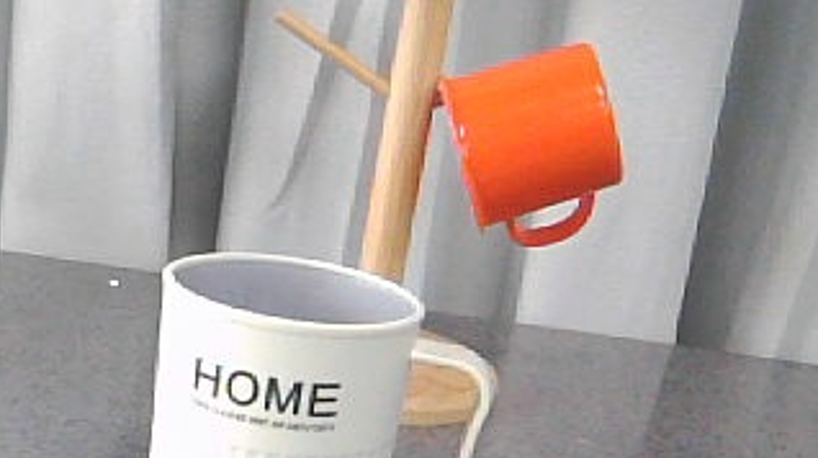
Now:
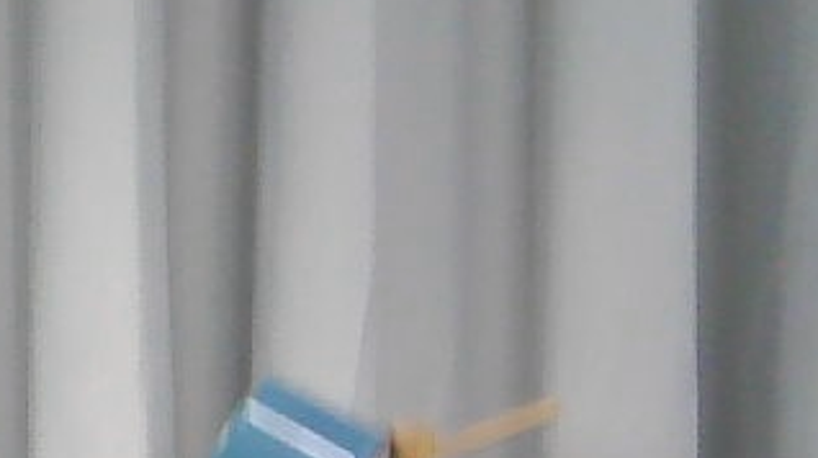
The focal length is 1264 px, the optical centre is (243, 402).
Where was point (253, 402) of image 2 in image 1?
out of view
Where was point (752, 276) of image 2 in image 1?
out of view
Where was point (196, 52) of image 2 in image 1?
out of view
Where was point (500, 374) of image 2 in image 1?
out of view
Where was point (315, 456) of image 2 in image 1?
out of view
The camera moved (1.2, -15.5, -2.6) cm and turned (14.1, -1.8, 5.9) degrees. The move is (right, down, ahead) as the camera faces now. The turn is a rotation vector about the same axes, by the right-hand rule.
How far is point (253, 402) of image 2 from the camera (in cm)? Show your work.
Match in image 1: out of view, so can't triangulate
Estimated depth ≈ 60.3 cm
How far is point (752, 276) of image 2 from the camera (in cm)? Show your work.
Match in image 1: out of view, so can't triangulate
Estimated depth ≈ 74.0 cm
